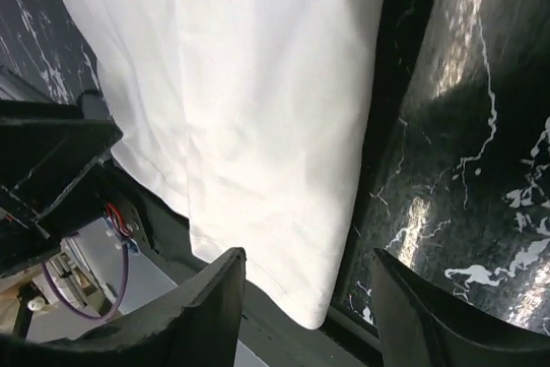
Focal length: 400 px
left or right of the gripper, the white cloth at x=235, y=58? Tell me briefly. Left, I think.
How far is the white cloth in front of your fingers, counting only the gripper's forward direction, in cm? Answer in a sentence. I'd say 7.6cm.
